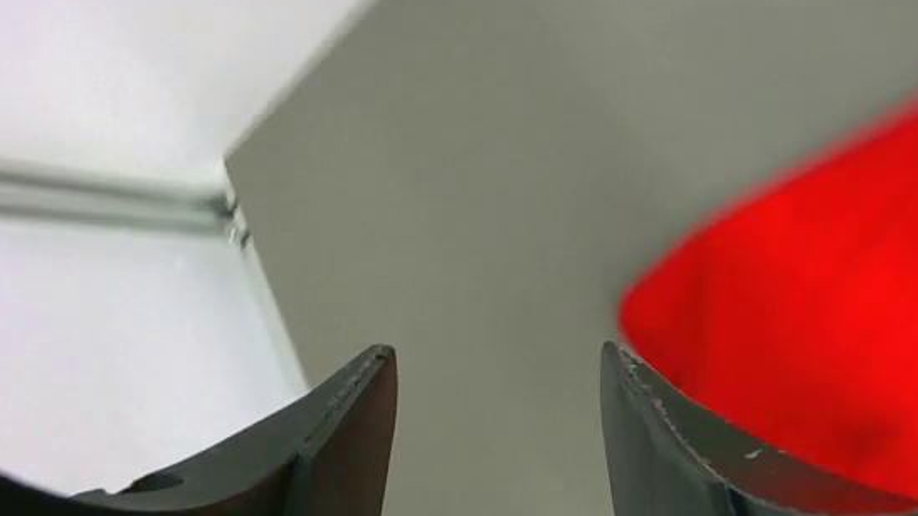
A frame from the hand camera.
**Question:** Given the gripper's current pointing direction, how far ahead of the fingertips is the red cloth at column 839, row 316? Give it in metres.
**Answer:** 0.087

**Question:** How far do I shift left or right to line up with the red cloth? Give it in metres.
**Answer:** 0.148 to the right

